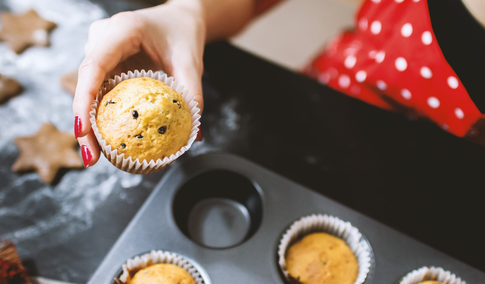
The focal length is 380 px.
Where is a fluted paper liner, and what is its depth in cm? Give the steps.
Position in the image: (129, 160)
Edge pixels: (114, 165), (177, 81)
Size in pixels = sqrt((177 - 114)^2 + (165 - 81)^2) = 105 px
Actual size: about 7.0 cm
Depth = focal length * actual size / size in pixels = 380 * 7.0 / 105 = 25.3 cm
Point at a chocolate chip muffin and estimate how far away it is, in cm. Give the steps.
Position in the image: (144, 119)
Edge pixels: (98, 108), (189, 130)
Size in pixels = sqrt((189 - 98)^2 + (130 - 108)^2) = 94 px
Actual size: about 6.1 cm
Depth = focal length * actual size / size in pixels = 380 * 6.1 / 94 = 24.7 cm
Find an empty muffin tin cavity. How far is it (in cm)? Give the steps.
Position in the image: (219, 208)
Edge pixels: (173, 209), (261, 208)
Size in pixels = sqrt((261 - 173)^2 + (209 - 208)^2) = 88 px
Actual size: about 7.3 cm
Depth = focal length * actual size / size in pixels = 380 * 7.3 / 88 = 31.5 cm
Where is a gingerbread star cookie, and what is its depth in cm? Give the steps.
Position in the image: (46, 152)
Edge pixels: (17, 158), (75, 151)
Size in pixels = sqrt((75 - 17)^2 + (158 - 151)^2) = 58 px
Actual size: about 5.1 cm
Depth = focal length * actual size / size in pixels = 380 * 5.1 / 58 = 33.4 cm
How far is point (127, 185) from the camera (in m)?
0.33
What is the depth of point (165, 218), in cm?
28.7
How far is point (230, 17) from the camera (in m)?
0.39
